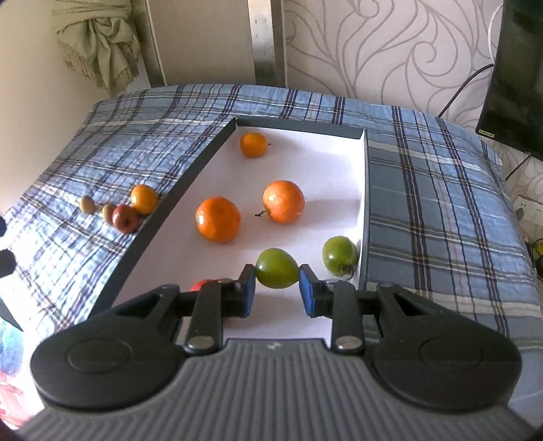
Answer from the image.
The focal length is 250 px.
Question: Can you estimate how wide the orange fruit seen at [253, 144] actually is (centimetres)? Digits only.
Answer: 3.5

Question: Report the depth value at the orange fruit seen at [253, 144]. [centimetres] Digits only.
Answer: 30.6

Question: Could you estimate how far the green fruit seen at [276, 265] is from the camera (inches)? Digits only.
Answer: 5.4

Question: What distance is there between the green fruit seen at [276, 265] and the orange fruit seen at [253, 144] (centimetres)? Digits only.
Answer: 20.3

